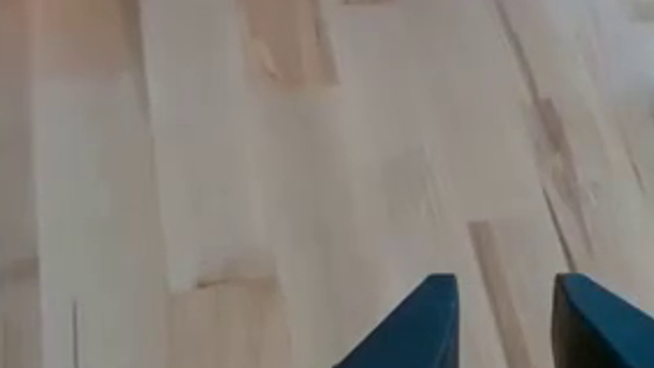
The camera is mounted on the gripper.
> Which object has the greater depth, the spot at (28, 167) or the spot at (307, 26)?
spot at (307, 26)
